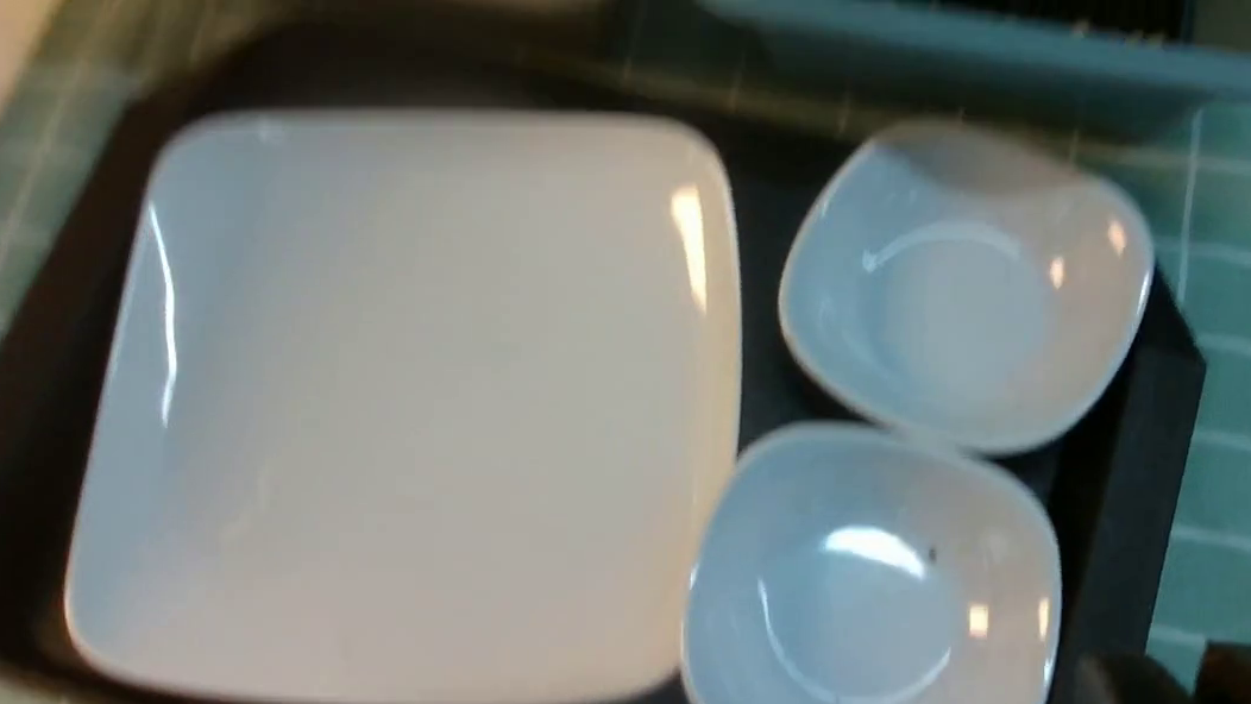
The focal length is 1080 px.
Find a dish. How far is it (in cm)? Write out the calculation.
Pixel: (877, 590)
Opposite edges: (697, 568), (1051, 669)
Span in the image = √((1051 - 697)² + (669 - 568)²) = 368 px
Physical span ≈ 12.4 cm
Depth = focal length × physical span / span in the image = 1080 × 12.4 / 368 = 36.4 cm
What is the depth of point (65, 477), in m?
0.41
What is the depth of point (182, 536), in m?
0.40
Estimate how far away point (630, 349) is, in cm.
41.9
